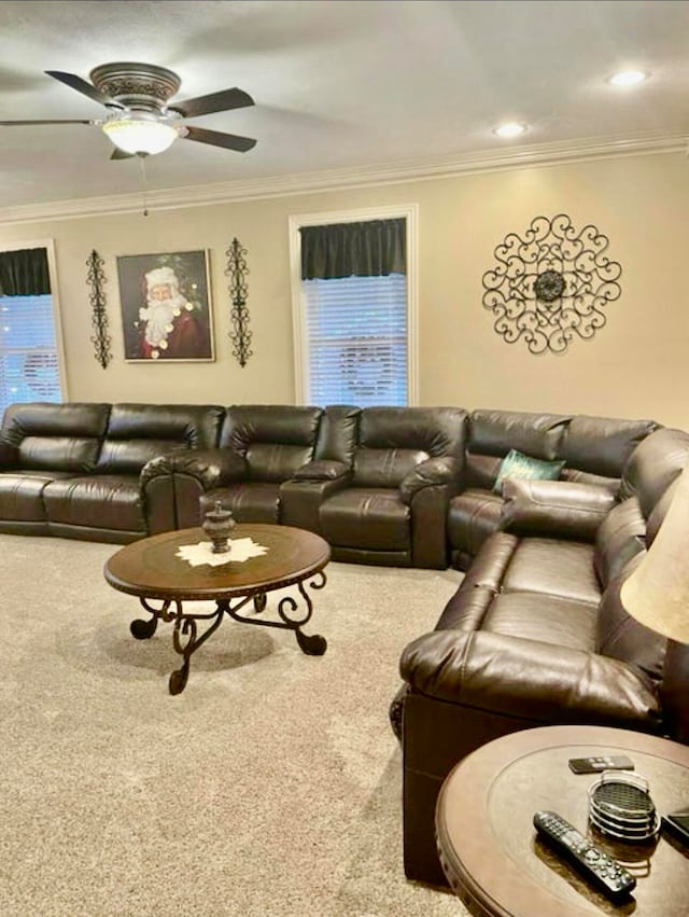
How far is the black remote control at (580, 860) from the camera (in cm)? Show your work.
Edges: (535, 814), (631, 896)
Real size across the view ~ 21.4 cm
Size in the image = sqrt((631 - 535)**2 + (896 - 814)**2) = 126 px
Focal length ~ 640 px
Distance = focal length * real size / size in the image = 640 * 21.4 / 126 = 108.7 cm
